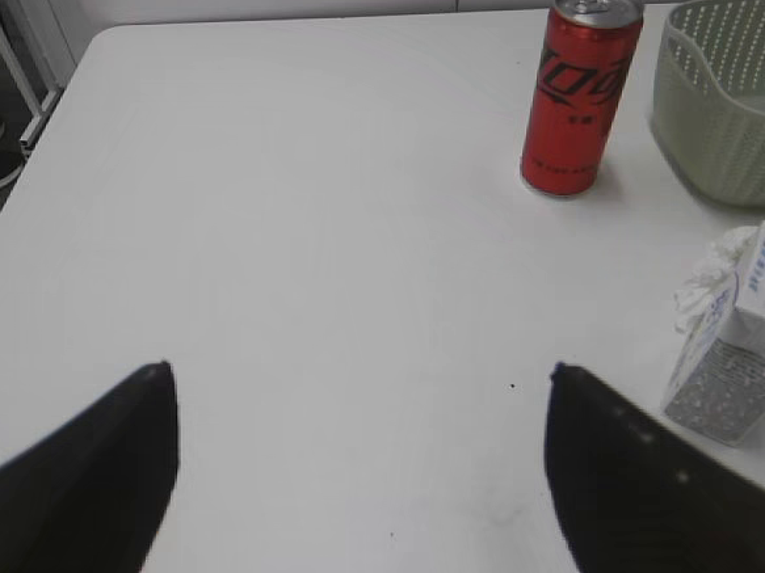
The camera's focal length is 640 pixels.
Quick one: fingertip distance to the can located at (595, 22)?
A: 36.5 cm B: 17.9 cm
Answer: A: 36.5 cm
